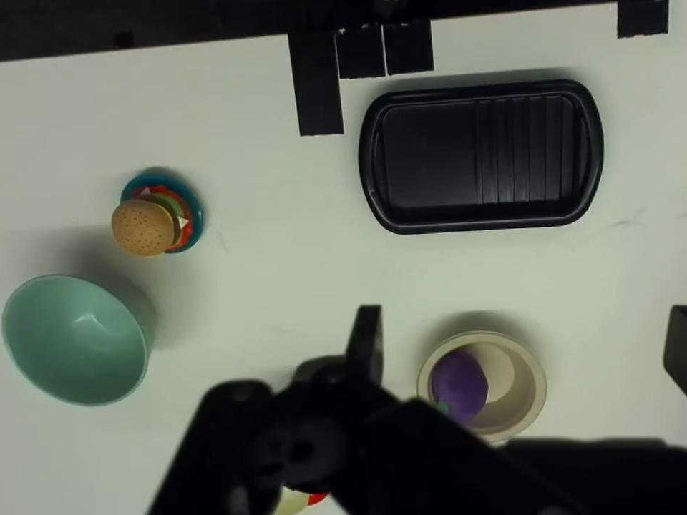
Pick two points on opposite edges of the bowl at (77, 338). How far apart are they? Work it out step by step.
Actual size ≈ 14.8 cm
Edge pixels: (55, 397), (93, 284)
Size in the image = √((93 - 55)² + (397 - 284)²) = 119 px
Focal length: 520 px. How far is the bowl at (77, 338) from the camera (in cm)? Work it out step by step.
Depth = focal length · actual size / size in the image = 520 · 14.8 / 119 = 64.7 cm
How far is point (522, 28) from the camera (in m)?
0.539
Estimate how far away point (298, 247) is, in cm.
63.5
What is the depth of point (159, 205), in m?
0.584
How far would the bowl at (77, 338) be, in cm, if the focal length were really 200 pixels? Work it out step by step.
Depth = focal length · actual size / size in the image = 200 · 14.8 / 119 = 24.9 cm
